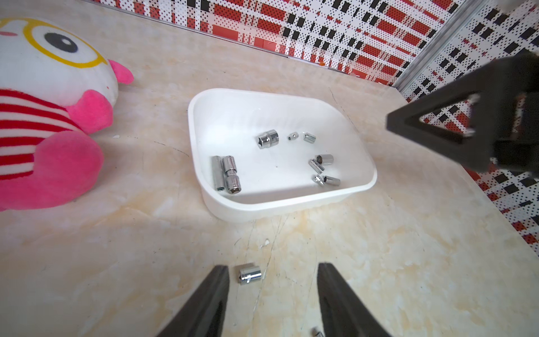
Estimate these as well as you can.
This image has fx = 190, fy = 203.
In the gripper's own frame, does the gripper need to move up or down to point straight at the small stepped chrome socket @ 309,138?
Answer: Down.
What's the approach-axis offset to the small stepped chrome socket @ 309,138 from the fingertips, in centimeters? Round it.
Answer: 27 centimeters.
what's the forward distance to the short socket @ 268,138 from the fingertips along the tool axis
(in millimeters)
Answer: 218 millimeters.
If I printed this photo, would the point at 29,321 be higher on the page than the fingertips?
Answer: No.
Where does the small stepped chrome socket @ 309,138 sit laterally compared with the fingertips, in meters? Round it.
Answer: Right: 0.07 meters.
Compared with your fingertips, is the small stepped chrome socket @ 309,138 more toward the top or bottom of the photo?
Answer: Top.
